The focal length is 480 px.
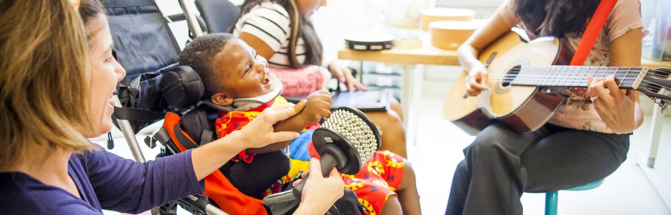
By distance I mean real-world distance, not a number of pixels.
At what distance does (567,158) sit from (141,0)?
4.66 feet

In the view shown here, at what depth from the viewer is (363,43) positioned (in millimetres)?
2018

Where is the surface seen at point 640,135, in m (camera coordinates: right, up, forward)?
(1.84, -0.17, 2.88)

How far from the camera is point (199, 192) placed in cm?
116

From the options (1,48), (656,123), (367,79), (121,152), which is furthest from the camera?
(367,79)

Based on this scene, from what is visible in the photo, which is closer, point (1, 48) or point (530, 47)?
point (1, 48)

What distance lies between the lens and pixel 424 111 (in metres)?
3.32

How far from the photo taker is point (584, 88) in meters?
1.46

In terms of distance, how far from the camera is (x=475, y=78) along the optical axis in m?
1.68

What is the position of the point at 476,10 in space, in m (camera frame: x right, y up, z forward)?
(0.91, 0.63, 3.09)

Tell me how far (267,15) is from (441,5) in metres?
1.67

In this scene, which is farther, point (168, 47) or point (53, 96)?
point (168, 47)

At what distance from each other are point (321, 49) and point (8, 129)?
1480 mm

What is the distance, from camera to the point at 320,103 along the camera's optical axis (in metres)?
1.10

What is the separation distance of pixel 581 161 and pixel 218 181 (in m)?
1.03

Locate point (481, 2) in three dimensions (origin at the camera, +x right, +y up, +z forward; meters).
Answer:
(0.94, 0.68, 3.06)

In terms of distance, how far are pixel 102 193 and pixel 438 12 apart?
1844 millimetres

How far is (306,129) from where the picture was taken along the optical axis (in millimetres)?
1480

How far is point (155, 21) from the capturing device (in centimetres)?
160

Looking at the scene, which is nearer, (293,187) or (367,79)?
(293,187)

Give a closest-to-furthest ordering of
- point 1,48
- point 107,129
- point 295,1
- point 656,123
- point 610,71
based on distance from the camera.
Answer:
1. point 1,48
2. point 107,129
3. point 610,71
4. point 295,1
5. point 656,123

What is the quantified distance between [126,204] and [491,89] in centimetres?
121

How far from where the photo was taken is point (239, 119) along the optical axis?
4.33 ft
